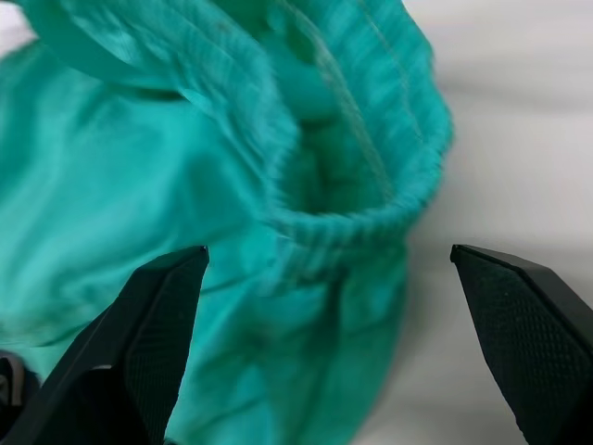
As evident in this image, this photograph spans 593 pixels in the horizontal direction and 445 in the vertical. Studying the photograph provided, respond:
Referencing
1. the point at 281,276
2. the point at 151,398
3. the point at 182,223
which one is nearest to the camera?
the point at 151,398

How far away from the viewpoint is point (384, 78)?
10.5 centimetres

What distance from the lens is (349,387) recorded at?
0.108 meters

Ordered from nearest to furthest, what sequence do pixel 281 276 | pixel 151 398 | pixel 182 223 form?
1. pixel 151 398
2. pixel 281 276
3. pixel 182 223

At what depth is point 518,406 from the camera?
0.073 m

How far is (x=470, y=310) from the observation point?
94 millimetres

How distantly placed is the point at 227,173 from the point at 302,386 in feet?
0.248

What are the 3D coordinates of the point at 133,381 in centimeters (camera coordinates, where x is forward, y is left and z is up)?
(6.0, 2.6, -2.7)

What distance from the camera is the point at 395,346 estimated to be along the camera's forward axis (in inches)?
4.26

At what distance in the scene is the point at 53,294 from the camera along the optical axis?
0.138 metres

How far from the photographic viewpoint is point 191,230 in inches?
5.12

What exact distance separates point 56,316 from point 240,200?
0.083 m

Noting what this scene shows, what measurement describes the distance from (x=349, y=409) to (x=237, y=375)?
0.115 ft

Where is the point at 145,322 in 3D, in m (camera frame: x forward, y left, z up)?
(0.064, 0.026, -0.018)

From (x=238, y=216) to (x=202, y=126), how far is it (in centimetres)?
3.7

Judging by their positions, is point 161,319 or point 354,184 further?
point 354,184

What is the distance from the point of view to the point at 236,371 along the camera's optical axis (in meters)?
0.110

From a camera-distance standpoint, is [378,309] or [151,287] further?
[378,309]

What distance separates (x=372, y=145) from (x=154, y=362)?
0.081 meters

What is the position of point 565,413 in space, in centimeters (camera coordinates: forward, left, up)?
(6.2, -4.7, -3.3)

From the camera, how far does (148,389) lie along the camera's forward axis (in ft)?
0.213

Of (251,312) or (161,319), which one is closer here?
(161,319)

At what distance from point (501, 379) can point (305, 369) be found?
0.052 metres
